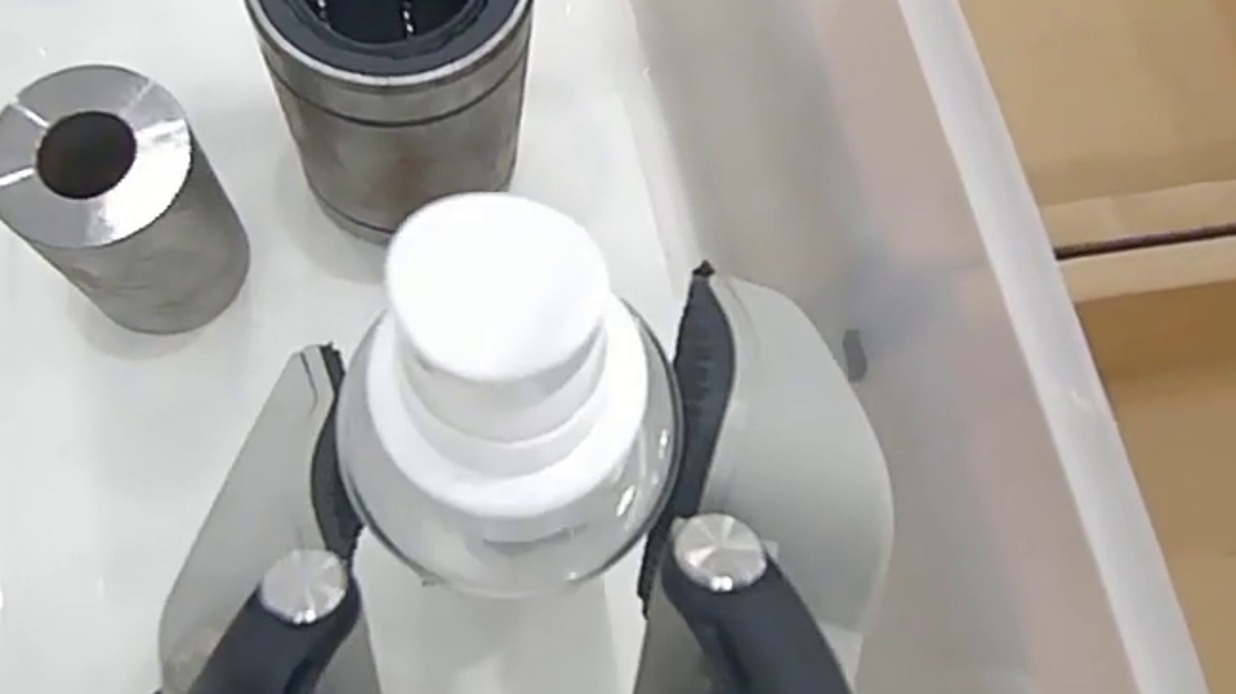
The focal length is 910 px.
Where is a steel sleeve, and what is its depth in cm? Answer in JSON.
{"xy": [113, 200], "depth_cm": 16.3}
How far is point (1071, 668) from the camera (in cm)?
11.4
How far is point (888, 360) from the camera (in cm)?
14.9
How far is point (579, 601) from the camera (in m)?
0.197
